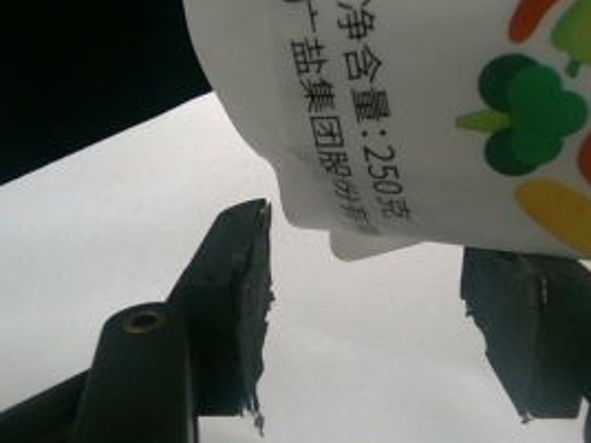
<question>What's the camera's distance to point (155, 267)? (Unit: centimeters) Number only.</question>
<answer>26.8</answer>
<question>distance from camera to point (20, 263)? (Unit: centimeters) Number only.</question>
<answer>29.0</answer>
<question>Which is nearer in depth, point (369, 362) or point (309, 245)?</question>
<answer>point (369, 362)</answer>
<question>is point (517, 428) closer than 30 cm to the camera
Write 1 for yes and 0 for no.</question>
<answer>1</answer>
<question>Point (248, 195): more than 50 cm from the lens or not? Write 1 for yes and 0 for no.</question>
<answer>0</answer>
